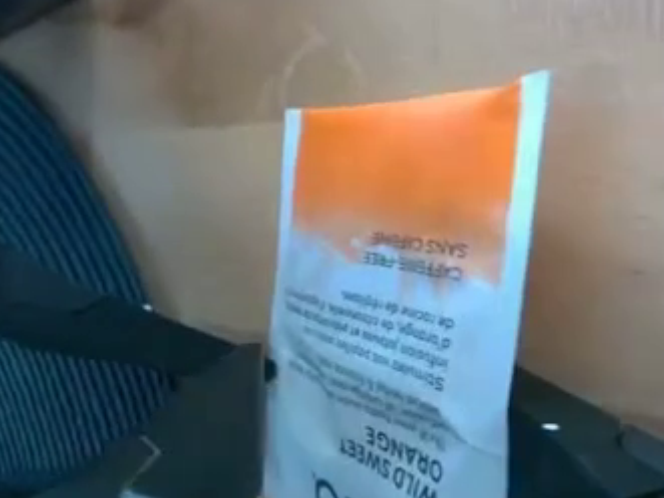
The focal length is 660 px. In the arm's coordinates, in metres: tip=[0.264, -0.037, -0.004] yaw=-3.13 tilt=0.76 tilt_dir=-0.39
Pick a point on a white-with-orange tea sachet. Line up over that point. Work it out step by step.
White-with-orange tea sachet: pixel (404, 292)
Going straight down, the gripper lands at: (377, 380)
Gap right in the picture ≈ 0.005 m
Gap up in the picture ≈ 0.016 m
Picture right, in the arm's axes = (cos(yaw), sin(yaw)) = (cos(-3.13), sin(-3.13)) = (-1.000, -0.012)
Picture up, in the arm's axes = (-sin(yaw), cos(yaw)) = (0.012, -1.000)
Move = gap right × picture right + gap up × picture up = 0.005 × (-1.000, -0.012) + 0.016 × (0.012, -1.000) = (-0.005, -0.016) m
Target = tip + move = (0.264, -0.037) + (-0.005, -0.016) = (0.259, -0.053) m
Length of the move = √((-0.005)² + (-0.016)²) = 0.017 m
Already lined up (within 0.02 m)? 0.017 < 0.02, so yes
